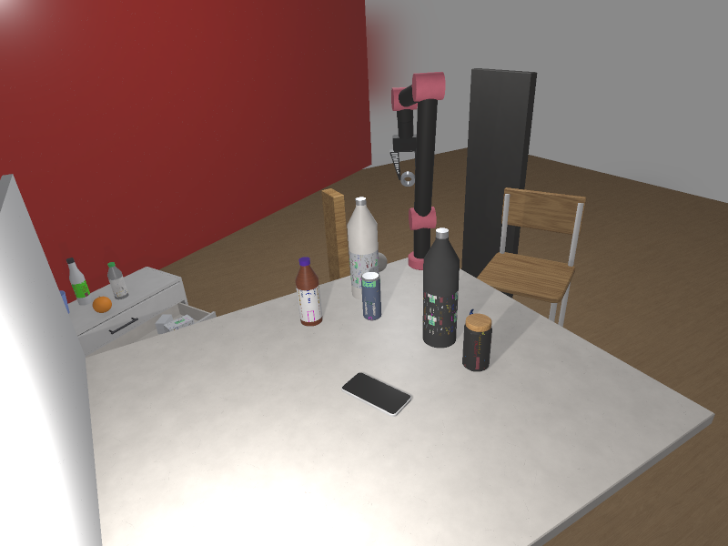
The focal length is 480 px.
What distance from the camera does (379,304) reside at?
53.42 inches

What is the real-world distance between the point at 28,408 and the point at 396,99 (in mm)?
1320

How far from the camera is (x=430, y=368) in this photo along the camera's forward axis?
117.2 cm

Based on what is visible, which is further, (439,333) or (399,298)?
(399,298)

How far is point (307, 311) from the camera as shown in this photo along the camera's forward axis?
1.339 m

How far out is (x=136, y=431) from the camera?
103.4 cm

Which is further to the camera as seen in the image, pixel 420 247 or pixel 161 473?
pixel 420 247

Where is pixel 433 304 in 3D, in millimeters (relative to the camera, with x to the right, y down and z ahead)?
(172, 78, 1186)

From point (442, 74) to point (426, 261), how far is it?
53.5 cm

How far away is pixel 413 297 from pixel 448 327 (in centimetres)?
27.6

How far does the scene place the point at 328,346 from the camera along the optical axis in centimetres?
127.3

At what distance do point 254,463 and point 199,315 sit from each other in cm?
168.0

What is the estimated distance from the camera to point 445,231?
1.128m

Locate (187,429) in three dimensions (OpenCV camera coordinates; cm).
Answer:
(-38.1, 33.8, 103.1)

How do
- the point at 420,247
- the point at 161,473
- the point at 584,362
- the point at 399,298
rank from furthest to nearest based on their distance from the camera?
the point at 420,247 → the point at 399,298 → the point at 584,362 → the point at 161,473

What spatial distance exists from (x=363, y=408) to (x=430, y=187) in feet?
2.446

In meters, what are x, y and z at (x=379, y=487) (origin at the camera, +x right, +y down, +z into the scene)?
(0.029, 0.393, 0.880)

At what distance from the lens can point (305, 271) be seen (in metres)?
1.297

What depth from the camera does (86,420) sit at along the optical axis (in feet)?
3.350

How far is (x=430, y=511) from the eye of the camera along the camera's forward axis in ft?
2.726

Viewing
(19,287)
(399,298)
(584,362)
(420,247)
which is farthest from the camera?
(420,247)

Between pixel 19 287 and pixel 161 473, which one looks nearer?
pixel 19 287

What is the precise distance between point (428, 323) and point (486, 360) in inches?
6.83
